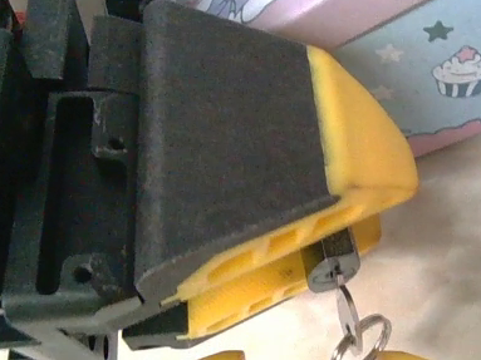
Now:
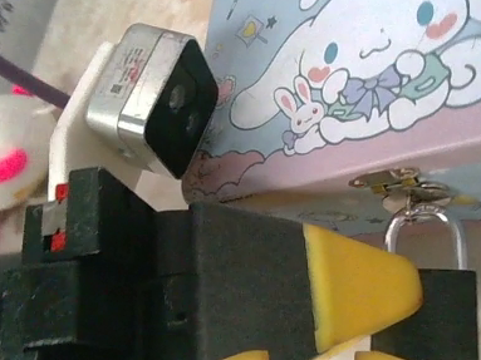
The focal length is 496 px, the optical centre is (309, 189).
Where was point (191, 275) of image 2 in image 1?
moved
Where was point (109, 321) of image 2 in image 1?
moved
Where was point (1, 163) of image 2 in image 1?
out of view
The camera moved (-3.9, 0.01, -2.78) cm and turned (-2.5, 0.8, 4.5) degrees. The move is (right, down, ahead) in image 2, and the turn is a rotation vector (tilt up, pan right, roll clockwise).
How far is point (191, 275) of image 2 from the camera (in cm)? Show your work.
Match in image 1: it moved, so can't triangulate
Depth by eye ~ 14.0 cm
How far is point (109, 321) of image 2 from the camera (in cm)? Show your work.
Match in image 1: it moved, so can't triangulate
Depth by eye ~ 12.5 cm
